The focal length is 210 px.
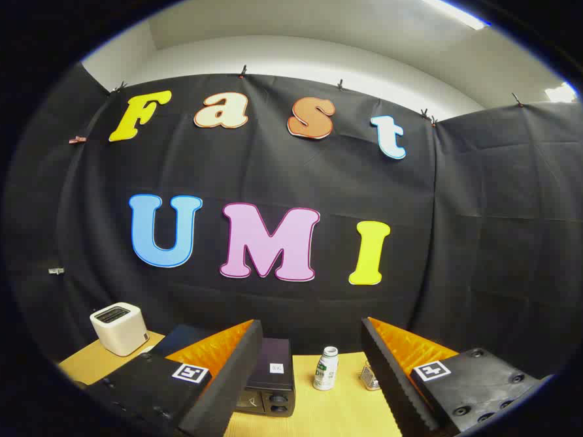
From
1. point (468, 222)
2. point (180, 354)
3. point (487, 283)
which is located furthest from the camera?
point (468, 222)

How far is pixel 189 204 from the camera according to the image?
2.424 feet

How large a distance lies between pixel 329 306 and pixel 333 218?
1.324 feet

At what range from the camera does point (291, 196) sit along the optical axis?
2.601ft

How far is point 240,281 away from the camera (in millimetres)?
745

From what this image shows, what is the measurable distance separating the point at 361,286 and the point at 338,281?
0.11 m

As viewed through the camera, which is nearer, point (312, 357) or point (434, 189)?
point (312, 357)

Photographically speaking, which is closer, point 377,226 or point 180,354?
point 180,354

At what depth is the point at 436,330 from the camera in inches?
27.95

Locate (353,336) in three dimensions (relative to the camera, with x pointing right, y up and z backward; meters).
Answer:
(0.260, -0.594, -0.782)

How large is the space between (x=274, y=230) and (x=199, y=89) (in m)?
0.85

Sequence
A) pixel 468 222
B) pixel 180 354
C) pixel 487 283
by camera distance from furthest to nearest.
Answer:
pixel 468 222 > pixel 487 283 > pixel 180 354

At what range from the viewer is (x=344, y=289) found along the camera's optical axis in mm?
796

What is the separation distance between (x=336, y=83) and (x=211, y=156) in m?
0.74

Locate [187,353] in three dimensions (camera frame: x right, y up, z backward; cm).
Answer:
(-6.0, -8.2, -8.4)

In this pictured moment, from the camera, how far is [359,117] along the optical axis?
2.827 feet

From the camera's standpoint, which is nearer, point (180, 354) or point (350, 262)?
point (180, 354)

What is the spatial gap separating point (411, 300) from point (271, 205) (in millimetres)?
817

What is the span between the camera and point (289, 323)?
75.3 centimetres

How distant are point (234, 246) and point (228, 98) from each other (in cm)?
73.4

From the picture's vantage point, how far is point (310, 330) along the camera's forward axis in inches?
29.98

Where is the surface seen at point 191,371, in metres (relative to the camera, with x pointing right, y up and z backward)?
(-0.047, -0.073, -0.061)

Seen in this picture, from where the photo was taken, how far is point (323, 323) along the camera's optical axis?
2.530 ft
